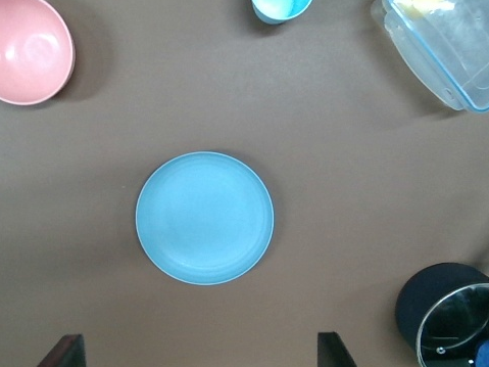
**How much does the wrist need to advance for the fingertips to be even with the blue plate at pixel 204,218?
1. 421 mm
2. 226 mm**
1.

